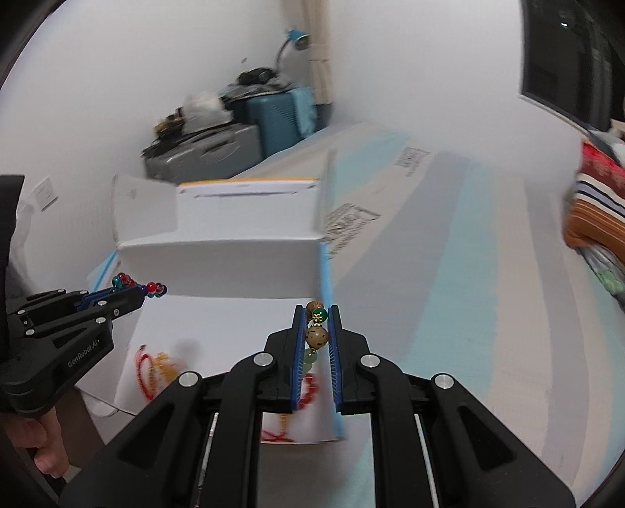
Please compute the straight-line distance between pixel (131, 287) and pixel (510, 188). Answer in cm. Say it as you would aloud.

one hundred sixteen centimetres

Estimate depth: the striped mattress @ (449, 274). Answer in cm. Say it as you would aloud.

forty-three centimetres

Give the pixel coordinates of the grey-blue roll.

no grey-blue roll in view

Check: pixel (469, 203) nearer than 40 centimetres to camera? Write 1 for yes and 0 for no.

0

